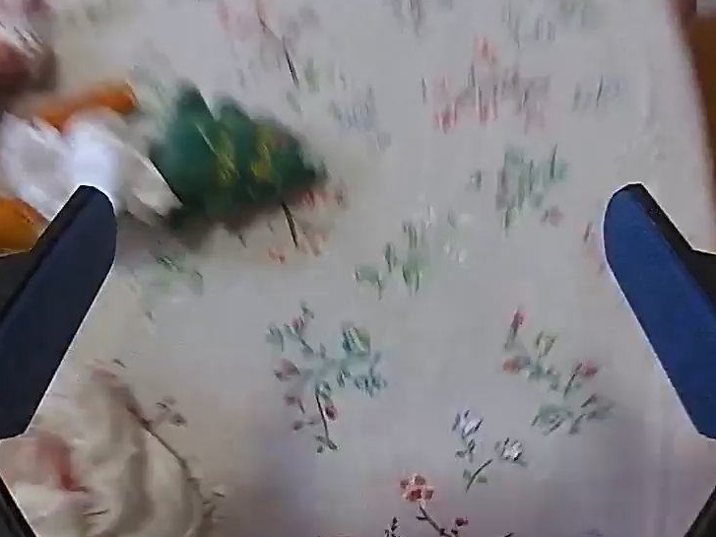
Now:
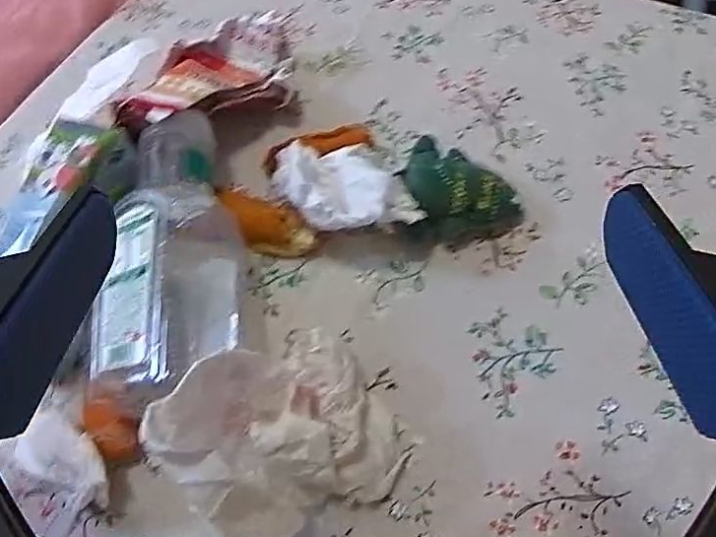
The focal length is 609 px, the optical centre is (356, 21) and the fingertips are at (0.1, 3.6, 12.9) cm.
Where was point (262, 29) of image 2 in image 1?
out of view
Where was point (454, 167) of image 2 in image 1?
[220, 126]
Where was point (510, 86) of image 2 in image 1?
[305, 8]
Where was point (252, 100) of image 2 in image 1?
out of view
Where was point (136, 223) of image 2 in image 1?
out of view
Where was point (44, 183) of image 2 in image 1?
out of view
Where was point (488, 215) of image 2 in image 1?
[271, 183]
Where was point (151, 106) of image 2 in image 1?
out of view
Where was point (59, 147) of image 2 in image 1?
out of view
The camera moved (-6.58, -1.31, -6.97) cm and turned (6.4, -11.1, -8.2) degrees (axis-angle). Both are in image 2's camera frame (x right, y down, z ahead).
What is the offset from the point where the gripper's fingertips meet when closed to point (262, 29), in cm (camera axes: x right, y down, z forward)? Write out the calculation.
Match in image 1: out of view, so can't triangulate
Depth by eye ≈ 38.8 cm
Right of the camera = (x - centre x) · depth / focal length = (262 - 356) · 38.8 / 609 = -6.0 cm
Down from the camera = (y - centre y) · depth / focal length = (29 - 21) · 38.8 / 609 = 0.5 cm
From the fingertips = (right, down, depth) - fingertips = (-6.0, 0.5, 38.8) - (0.1, 3.6, 12.9) = (-6.1, -3.1, 25.9) cm
Is that point where the fingertips would close? no
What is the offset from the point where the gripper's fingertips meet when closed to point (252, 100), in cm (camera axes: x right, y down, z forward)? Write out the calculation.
Match in image 1: out of view, so can't triangulate
Depth by eye ≈ 34.9 cm
Right of the camera ≈ -6.1 cm
Down from the camera ≈ 4.6 cm
From the fingertips = (right, down, depth) - fingertips = (-6.1, 4.6, 34.9) - (0.1, 3.6, 12.9) = (-6.2, 1.0, 22.0) cm
Is that point where the fingertips would close? no
